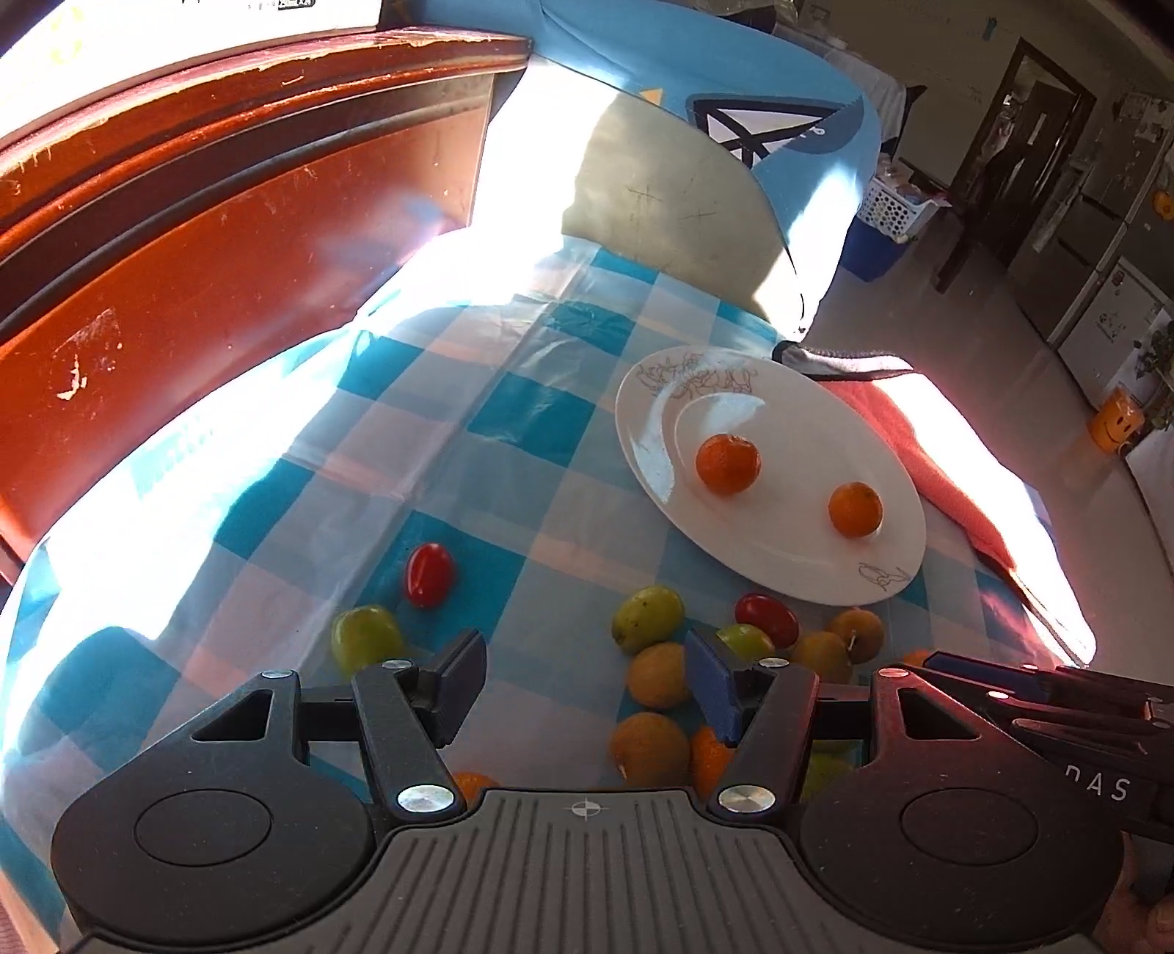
<question>If the cherry tomato seen at (x=430, y=571) tows the green fruit seen at (x=650, y=614) behind it, which way is the pair heading in the image, right or left?</question>
<answer>left</answer>
<question>To slide the white plate seen at (x=772, y=531) toward the centre of the photo, which side of it should you push on, left or right?</question>
<answer>right</answer>
<question>If the cherry tomato seen at (x=430, y=571) were pushed toward the left edge of the photo, would it get horizontally farther from the orange seen at (x=727, y=461)?</question>
<answer>yes</answer>
